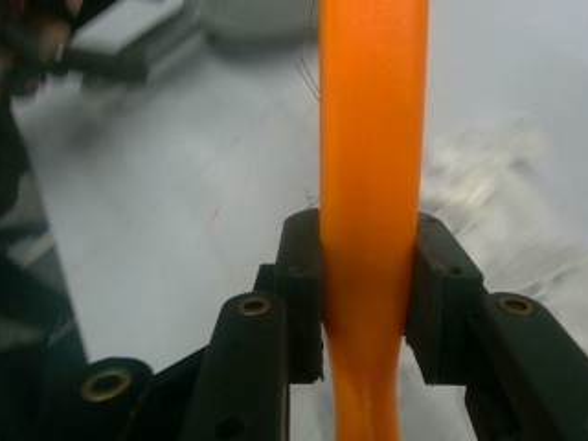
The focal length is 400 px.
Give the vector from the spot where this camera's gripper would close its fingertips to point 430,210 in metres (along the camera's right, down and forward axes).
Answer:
(0.057, -0.012, 0.101)

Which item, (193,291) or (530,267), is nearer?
(530,267)

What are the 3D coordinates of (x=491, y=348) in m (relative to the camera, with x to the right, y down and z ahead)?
(0.033, 0.021, 0.064)

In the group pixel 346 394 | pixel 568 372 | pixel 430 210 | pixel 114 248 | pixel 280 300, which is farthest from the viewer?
pixel 114 248

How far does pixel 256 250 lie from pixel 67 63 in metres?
0.145

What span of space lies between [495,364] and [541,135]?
0.624 ft

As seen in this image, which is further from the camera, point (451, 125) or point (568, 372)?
point (451, 125)

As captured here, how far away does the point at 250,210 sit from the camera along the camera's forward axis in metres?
0.259

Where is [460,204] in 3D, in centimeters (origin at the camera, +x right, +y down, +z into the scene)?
(8.9, -0.8, 20.8)

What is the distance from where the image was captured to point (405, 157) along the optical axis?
8.0 cm

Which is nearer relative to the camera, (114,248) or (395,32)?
(395,32)

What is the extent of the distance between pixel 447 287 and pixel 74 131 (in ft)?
1.203

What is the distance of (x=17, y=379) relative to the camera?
0.375 m

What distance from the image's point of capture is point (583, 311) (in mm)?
169

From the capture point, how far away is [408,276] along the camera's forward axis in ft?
0.289

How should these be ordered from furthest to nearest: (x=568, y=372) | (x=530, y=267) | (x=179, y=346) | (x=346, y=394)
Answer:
1. (x=179, y=346)
2. (x=530, y=267)
3. (x=346, y=394)
4. (x=568, y=372)

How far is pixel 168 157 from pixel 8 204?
5.86 inches

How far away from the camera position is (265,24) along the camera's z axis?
0.289 meters

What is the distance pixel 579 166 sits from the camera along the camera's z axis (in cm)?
19.2

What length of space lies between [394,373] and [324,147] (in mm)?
56

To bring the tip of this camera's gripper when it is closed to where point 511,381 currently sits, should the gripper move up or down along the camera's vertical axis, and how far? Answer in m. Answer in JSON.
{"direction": "down", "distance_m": 0.017}

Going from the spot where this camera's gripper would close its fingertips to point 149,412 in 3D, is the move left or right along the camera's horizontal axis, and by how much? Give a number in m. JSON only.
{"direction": "left", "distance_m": 0.038}

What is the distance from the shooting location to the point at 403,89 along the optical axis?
77mm

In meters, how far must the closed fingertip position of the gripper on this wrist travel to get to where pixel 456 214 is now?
0.118

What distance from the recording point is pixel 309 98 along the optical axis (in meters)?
0.278

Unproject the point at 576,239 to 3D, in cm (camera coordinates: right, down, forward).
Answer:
(13.6, 0.9, 18.1)

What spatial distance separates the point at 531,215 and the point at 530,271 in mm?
29
